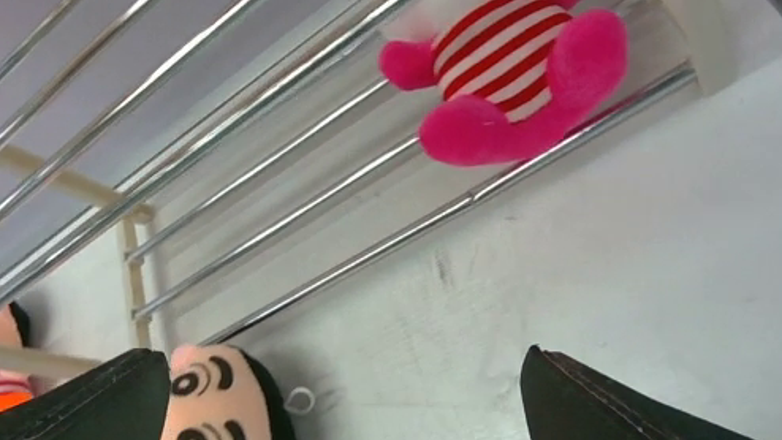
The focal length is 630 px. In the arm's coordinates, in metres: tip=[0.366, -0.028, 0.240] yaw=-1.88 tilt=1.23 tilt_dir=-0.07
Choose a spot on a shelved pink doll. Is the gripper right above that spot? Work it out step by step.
Shelved pink doll: at (523, 68)
Where the gripper would land: (583, 416)
Error right in the image ≈ 0.007 m (as if seen from straight overhead; perspective puts the point's pixel left of the landing spot)
Error up in the image ≈ 0.172 m
Image right, in the arm's axes = (cos(yaw), sin(yaw)) = (cos(-1.88), sin(-1.88)) = (-0.304, -0.953)
Image up, in the arm's axes = (-sin(yaw), cos(yaw)) = (0.953, -0.304)
Move = error right · image right + error up · image up = 0.007 · (-0.304, -0.953) + 0.172 · (0.953, -0.304) = (0.162, -0.059) m
New position = tip + move = (0.366, -0.028) + (0.162, -0.059) = (0.528, -0.087) m
Length of the move = √(0.162² + (-0.059)²) = 0.172 m
Lined up (within 0.02 m)? 0.172 ≥ 0.02, so no
